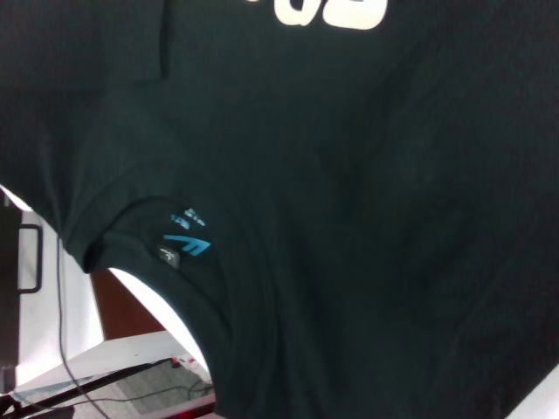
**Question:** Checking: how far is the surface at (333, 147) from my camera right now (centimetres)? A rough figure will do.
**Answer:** It's 27 centimetres away.

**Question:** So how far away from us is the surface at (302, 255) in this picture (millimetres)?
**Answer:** The camera is 287 millimetres from the surface at (302, 255).

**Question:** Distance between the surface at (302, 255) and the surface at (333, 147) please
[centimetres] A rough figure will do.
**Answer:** My estimate is 6 centimetres.

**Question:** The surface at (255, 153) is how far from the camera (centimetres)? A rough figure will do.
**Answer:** Close to 31 centimetres.

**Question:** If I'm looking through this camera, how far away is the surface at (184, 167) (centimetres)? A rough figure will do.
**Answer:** Somewhere near 34 centimetres.

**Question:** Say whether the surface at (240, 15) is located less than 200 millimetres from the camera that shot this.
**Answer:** no

